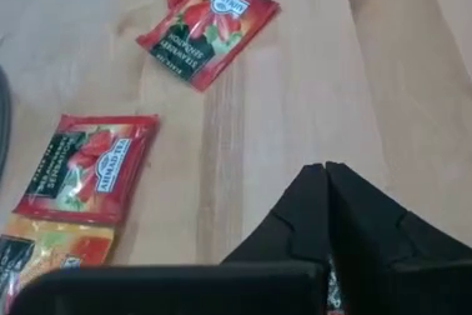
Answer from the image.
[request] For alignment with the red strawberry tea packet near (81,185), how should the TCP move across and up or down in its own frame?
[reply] It's 12.3 cm to the left and 6.5 cm down.
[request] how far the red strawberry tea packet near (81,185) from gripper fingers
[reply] It measures 17.1 cm.
